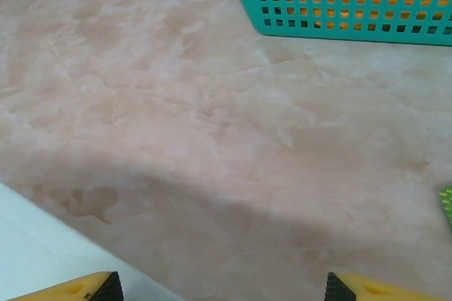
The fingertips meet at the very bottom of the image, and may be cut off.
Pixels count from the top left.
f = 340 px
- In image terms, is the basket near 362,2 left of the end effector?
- no
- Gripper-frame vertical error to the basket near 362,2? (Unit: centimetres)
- up by 6.9 centimetres
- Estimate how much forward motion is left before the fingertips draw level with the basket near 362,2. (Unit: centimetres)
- about 20.5 centimetres
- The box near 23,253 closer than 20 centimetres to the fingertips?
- yes
